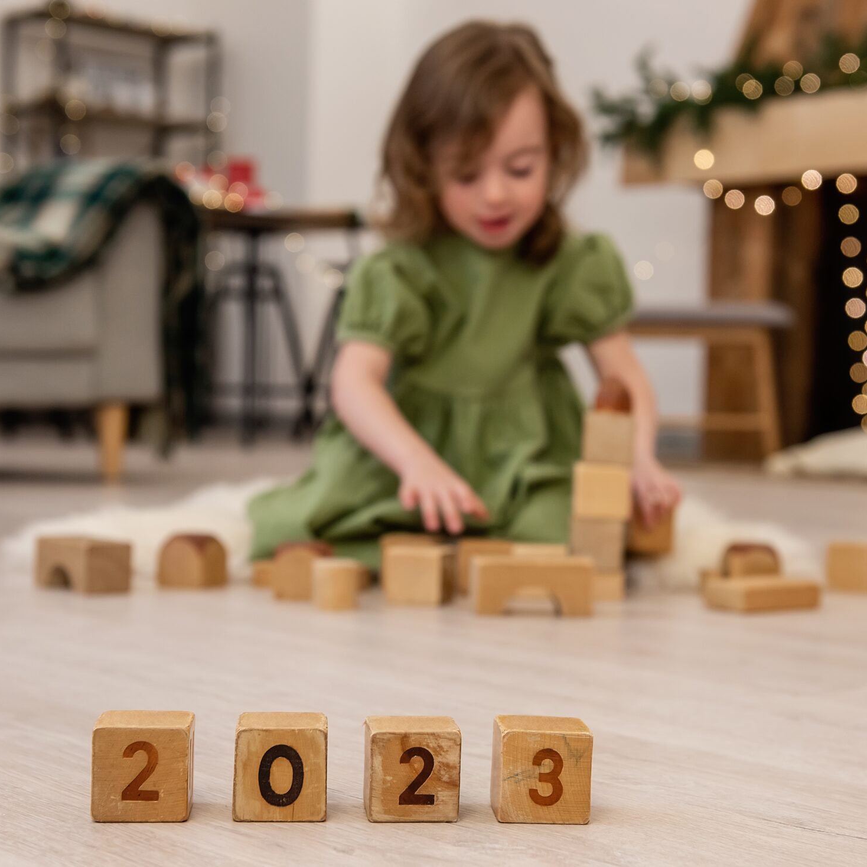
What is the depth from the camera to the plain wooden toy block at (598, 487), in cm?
125.9
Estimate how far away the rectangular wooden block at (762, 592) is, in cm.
122.2
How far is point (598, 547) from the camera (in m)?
1.292
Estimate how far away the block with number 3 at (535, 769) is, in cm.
58.1
